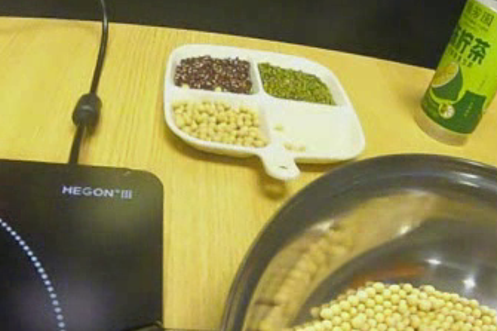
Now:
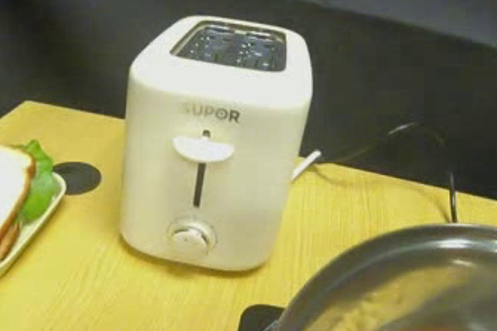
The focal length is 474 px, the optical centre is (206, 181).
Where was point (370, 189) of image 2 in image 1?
[22, 33]
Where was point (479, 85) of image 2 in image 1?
out of view
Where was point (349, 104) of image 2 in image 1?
out of view
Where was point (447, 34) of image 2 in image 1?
out of view
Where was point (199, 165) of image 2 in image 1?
out of view
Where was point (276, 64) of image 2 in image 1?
out of view
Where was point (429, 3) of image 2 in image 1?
out of view
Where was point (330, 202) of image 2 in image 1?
out of view
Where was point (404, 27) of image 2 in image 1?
out of view
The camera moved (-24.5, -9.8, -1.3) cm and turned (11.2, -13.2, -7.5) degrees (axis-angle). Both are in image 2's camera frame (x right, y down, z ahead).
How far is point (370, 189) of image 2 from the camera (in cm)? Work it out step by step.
In image 1: (22, 33)
Lens distortion: too large to triangulate
Estimated depth: about 48.8 cm
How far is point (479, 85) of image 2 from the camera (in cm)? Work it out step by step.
In image 1: out of view, so can't triangulate
Estimated depth: about 53.3 cm
